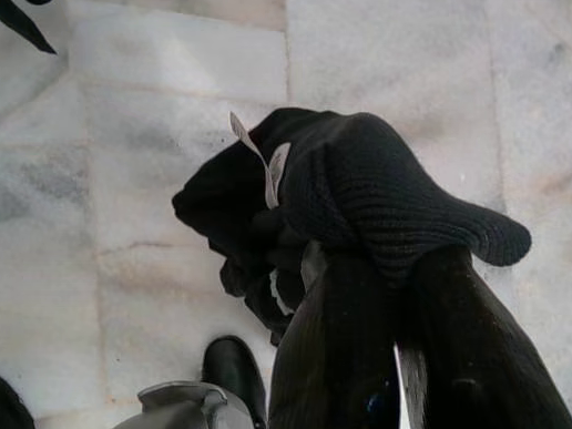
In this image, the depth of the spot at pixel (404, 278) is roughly 7.3 cm.
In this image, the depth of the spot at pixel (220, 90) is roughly 67.6 cm.
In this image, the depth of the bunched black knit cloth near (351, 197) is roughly 7.9 cm.
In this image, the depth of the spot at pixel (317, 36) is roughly 70.2 cm.
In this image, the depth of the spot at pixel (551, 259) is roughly 69.0 cm.
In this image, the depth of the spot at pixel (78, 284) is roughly 62.7 cm.
